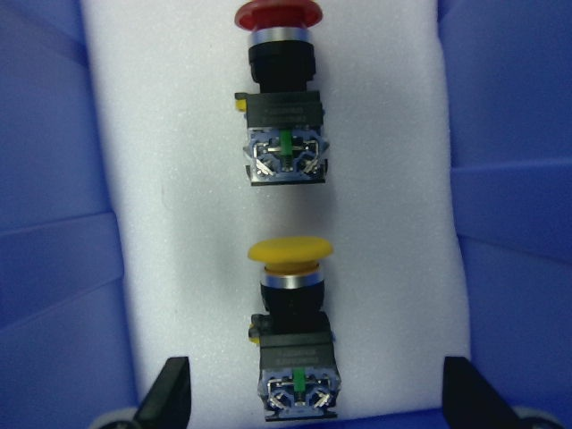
The lateral offset of the red button at (259, 13) from the gripper fingertips is 2.5 cm to the left.
The approach depth from the fingertips to the red button at (259, 13) is about 2.8 cm.
The TCP, moving up or down in the tool frame to center on the red button at (259, 13), needs to go 14.0 cm up.
